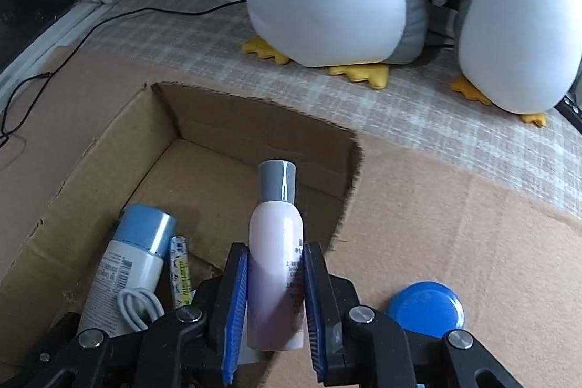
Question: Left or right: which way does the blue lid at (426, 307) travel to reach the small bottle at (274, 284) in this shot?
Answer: left

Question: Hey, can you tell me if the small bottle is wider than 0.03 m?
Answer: No.

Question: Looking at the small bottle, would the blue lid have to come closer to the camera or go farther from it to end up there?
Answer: closer

